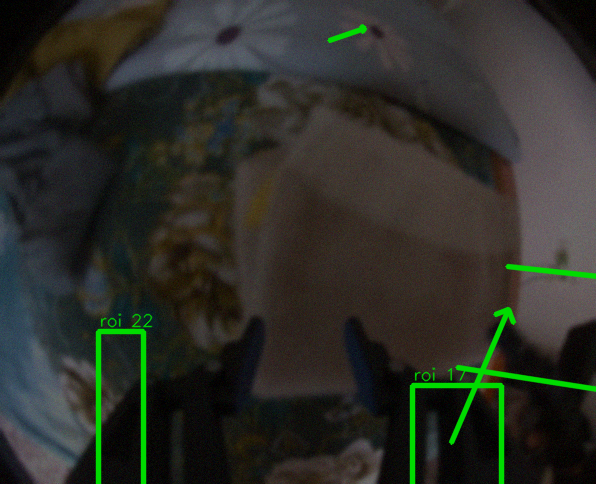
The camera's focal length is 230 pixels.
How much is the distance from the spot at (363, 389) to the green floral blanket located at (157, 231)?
~23.3 cm
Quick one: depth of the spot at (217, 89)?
Depth: 21.4 cm.
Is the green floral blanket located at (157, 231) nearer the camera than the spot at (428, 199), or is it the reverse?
the spot at (428, 199)
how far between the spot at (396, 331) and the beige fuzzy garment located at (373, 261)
6.0 cm
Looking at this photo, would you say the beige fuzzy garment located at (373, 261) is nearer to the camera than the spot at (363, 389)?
No
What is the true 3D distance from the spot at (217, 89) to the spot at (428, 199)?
roughly 26.6 cm
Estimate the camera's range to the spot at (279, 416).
24.0 cm.
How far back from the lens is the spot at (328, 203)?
Looks like 14.5 cm.
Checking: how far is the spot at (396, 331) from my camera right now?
Estimated at 15.9 cm.
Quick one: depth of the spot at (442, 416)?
Around 5.6 cm.
